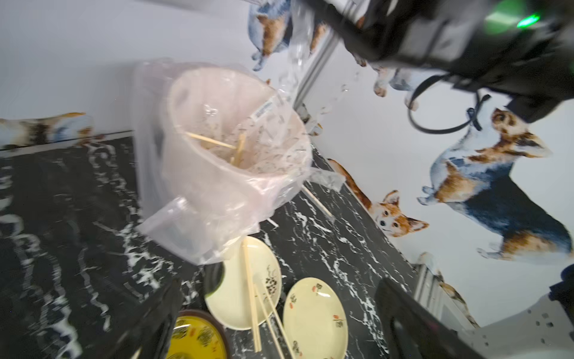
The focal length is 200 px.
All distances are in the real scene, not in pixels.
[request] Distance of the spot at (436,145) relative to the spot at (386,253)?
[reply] Estimated: 33.0 centimeters.
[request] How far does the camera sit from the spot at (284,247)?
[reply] Maybe 46.6 centimeters.
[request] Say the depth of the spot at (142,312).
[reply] Roughly 7.2 centimeters.
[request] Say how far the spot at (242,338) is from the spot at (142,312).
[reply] About 34.0 centimeters.
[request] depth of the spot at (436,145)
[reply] It's about 56.9 centimeters away.
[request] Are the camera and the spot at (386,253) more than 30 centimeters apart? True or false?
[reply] True.
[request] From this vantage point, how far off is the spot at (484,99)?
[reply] Roughly 48.3 centimeters.
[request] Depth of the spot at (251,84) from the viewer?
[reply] I'd estimate 32.5 centimeters.
